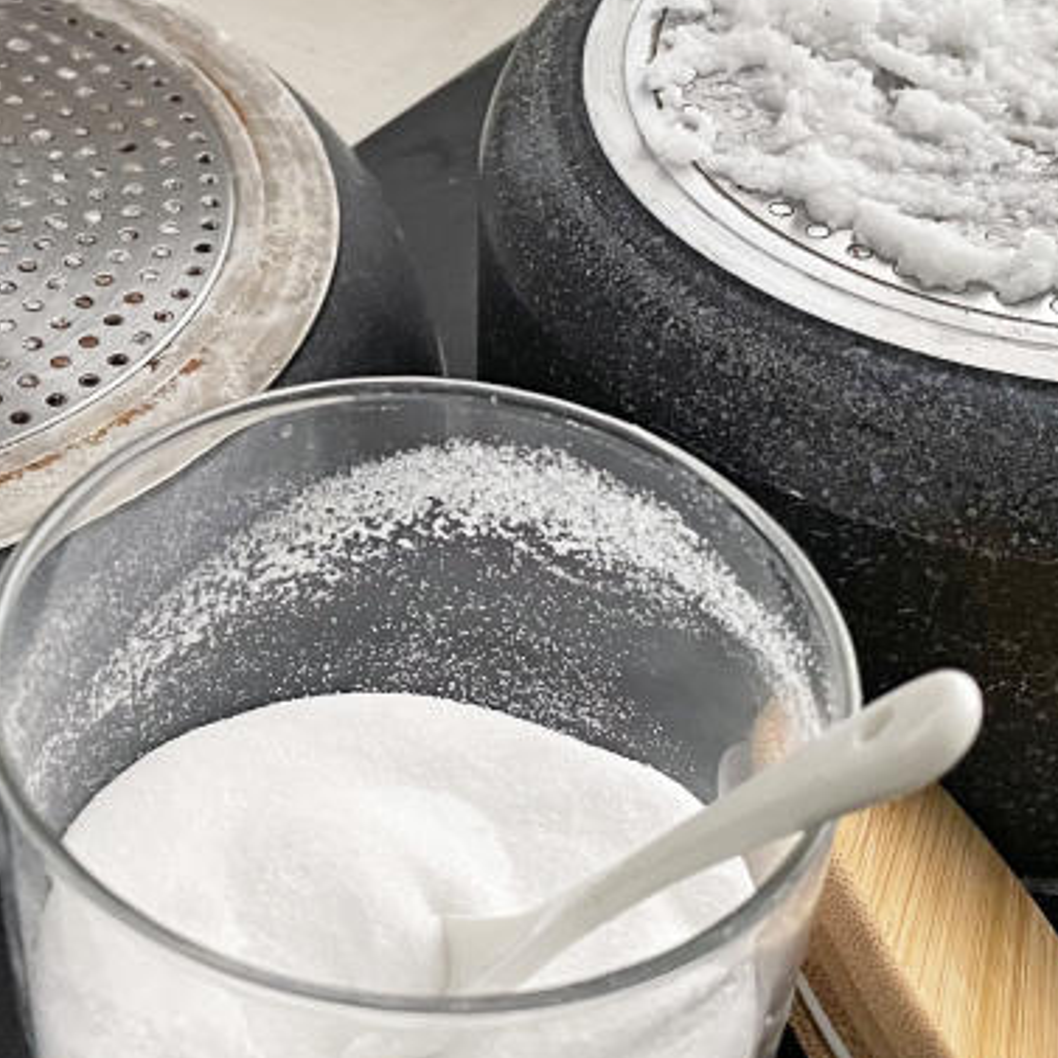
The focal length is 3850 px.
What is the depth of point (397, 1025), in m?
0.455
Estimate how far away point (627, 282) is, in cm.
59.5
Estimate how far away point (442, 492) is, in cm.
56.3
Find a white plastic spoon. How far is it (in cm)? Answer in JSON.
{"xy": [711, 840], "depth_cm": 47.4}
